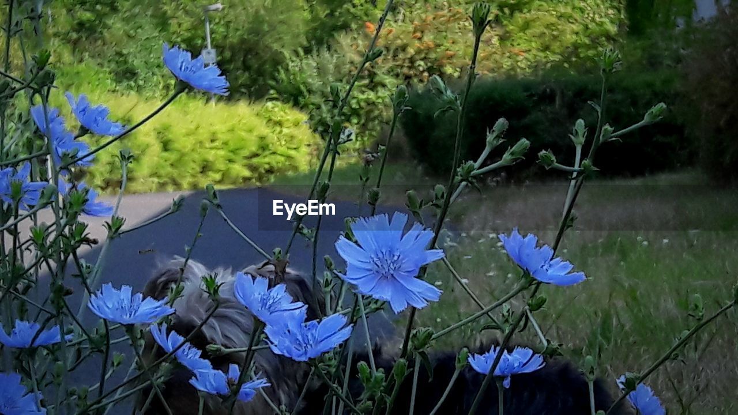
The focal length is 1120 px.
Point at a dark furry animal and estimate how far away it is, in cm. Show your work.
Position in the image: (224, 335)
Endpoints: (157, 272), (294, 406)
Apparent size = sqrt((294 - 157)^2 + (406 - 272)^2) = 192 px
Actual size: about 22.0 cm
Distance from the camera = focal length * actual size / apparent size = 1120 * 22.0 / 192 = 128.3 cm
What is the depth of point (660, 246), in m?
1.403
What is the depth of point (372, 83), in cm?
129.7
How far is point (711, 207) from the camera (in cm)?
137.8
